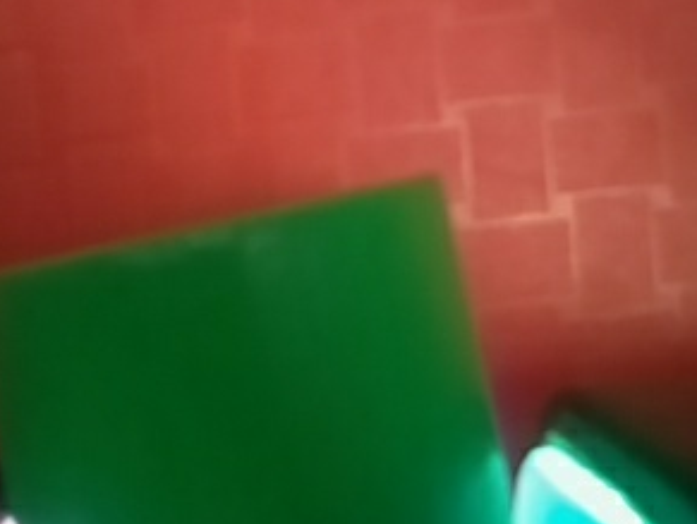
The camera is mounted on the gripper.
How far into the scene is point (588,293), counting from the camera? 6.6 centimeters
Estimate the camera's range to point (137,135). 6.2 centimeters
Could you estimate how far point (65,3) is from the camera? 6.1 centimeters
